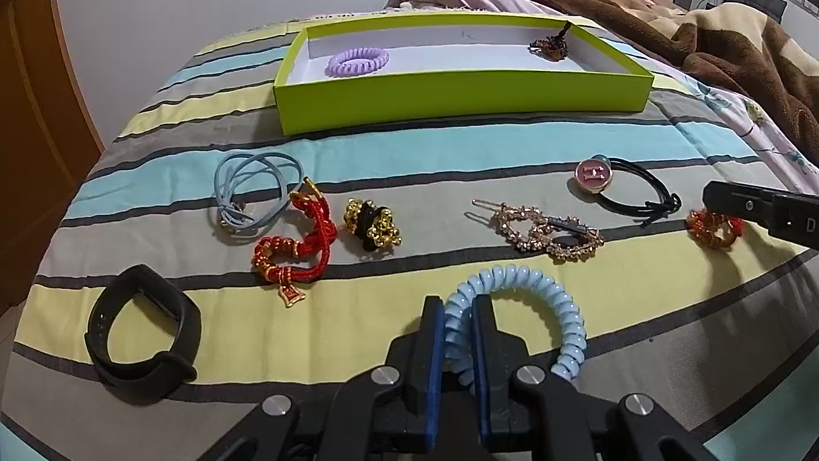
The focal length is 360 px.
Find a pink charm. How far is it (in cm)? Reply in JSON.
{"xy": [593, 173], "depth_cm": 17.8}
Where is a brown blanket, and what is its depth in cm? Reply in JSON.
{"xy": [734, 48], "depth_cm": 48.2}
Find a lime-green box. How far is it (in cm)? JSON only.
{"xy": [478, 56], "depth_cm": 30.6}
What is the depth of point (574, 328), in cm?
11.9
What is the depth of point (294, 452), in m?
0.05
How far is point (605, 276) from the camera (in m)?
0.14
